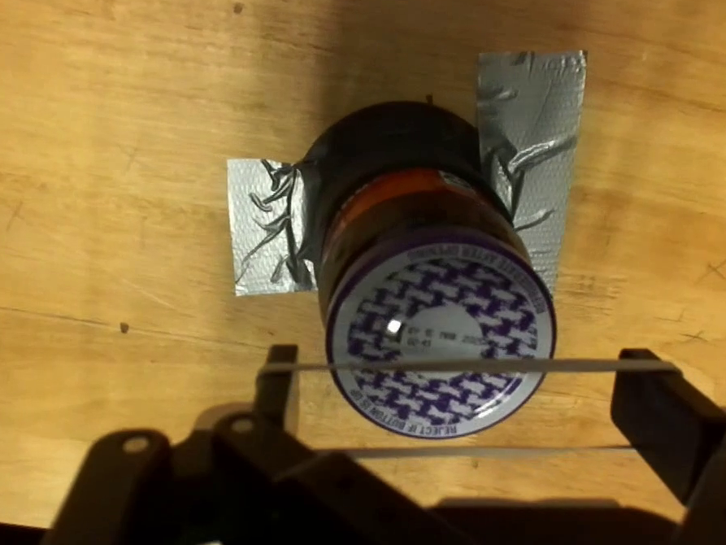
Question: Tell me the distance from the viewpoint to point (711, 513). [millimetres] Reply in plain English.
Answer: The distance from the camera to point (711, 513) is 86 millimetres.

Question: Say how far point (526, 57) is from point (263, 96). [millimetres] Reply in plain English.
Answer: The vector from point (526, 57) to point (263, 96) has a length of 120 millimetres.

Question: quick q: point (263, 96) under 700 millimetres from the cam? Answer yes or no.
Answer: yes

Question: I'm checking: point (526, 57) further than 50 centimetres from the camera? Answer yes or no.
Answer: no

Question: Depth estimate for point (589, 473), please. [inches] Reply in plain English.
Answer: Point (589, 473) sits 14.5 inches from the camera.

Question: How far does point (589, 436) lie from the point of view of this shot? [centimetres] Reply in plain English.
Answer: Measured from the camera, point (589, 436) is 35.6 centimetres away.

